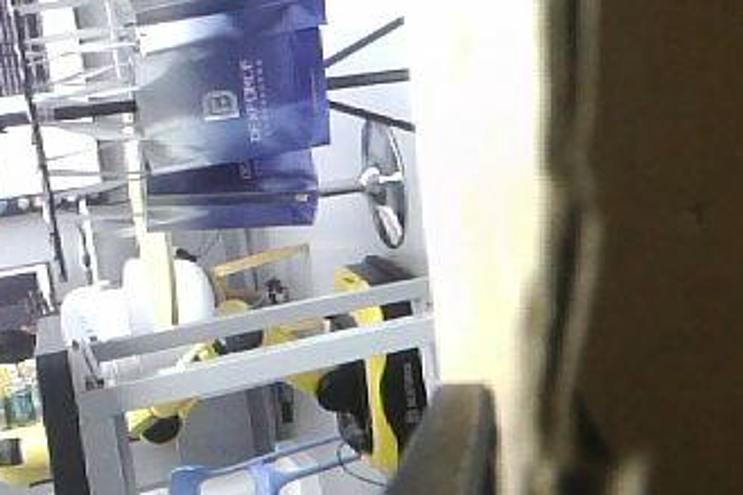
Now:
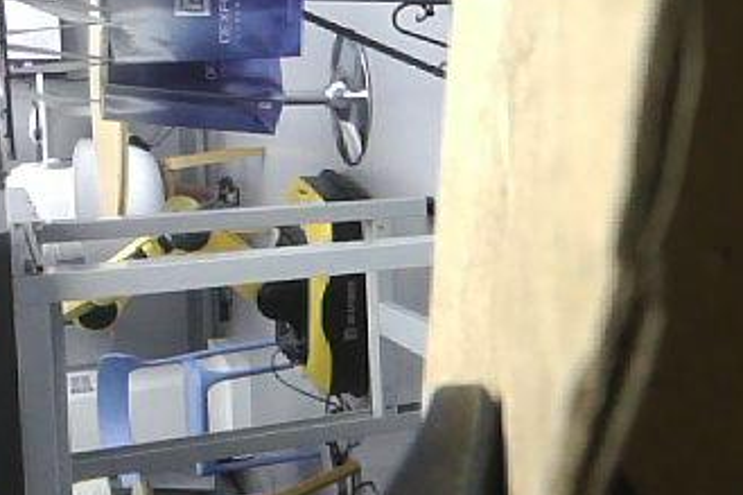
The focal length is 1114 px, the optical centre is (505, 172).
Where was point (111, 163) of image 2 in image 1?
[160, 275]
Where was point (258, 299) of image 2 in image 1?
[317, 392]
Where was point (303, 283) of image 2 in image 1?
[359, 366]
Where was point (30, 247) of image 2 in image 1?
[89, 363]
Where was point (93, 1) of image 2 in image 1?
[126, 118]
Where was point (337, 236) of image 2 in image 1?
[387, 317]
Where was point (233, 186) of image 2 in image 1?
[281, 286]
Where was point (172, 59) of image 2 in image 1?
[207, 164]
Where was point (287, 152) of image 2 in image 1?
[330, 245]
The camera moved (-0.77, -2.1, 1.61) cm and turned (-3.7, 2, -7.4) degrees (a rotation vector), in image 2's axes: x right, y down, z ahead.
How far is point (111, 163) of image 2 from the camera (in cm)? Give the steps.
In image 1: (160, 275)
Lens distortion: small
With the camera's turn undone = (160, 275) rotated by (3.7, -2, 7.4) degrees = (112, 156)
Parallax in y = 156 − 163 = -7 px, too small to triangulate
Estimated depth ≈ 364.6 cm
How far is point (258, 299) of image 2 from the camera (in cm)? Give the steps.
In image 1: (317, 392)
Lens distortion: small
With the camera's turn undone = (317, 392) rotated by (3.7, -2, 7.4) degrees = (257, 291)
Parallax in y = 291 − 299 = -8 px, too small to triangulate
Estimated depth ≈ 353.3 cm
